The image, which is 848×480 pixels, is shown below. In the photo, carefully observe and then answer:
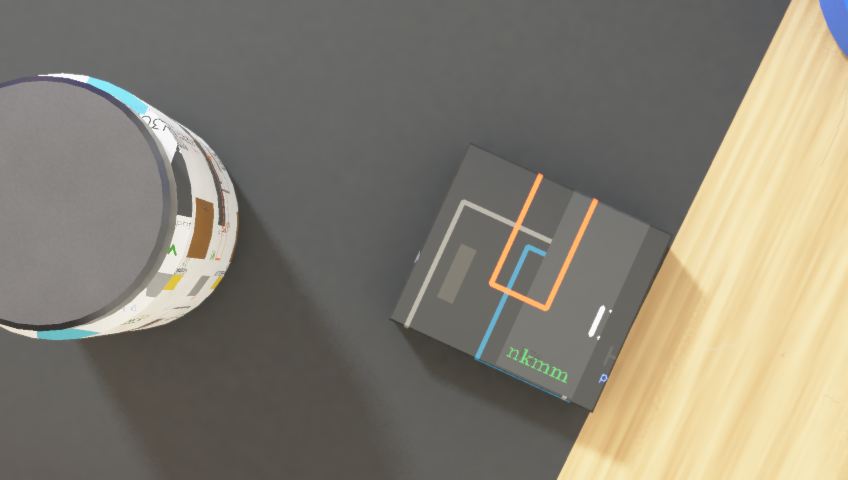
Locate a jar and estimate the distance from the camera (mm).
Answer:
[104,211], 407 mm

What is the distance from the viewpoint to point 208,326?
0.530 m

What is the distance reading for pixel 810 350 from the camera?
0.527 m

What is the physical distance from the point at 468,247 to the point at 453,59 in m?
0.083

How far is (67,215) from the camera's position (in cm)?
40.7

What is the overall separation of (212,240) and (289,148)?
0.246 feet

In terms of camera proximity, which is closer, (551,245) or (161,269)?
(161,269)

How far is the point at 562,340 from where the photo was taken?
19.67 inches

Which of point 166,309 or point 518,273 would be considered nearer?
point 166,309

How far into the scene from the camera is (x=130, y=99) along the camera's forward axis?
1.401 ft

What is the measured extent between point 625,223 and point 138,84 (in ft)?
0.677

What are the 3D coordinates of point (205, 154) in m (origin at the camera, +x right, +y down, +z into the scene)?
(-0.082, -0.032, 0.488)

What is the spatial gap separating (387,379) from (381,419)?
0.054ft

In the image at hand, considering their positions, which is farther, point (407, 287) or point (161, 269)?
point (407, 287)

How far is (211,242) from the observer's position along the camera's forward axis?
47.0cm

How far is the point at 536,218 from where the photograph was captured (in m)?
0.501

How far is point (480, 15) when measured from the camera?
0.533 meters

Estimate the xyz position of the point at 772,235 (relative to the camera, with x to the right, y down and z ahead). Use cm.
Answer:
(14.2, -0.2, 52.9)
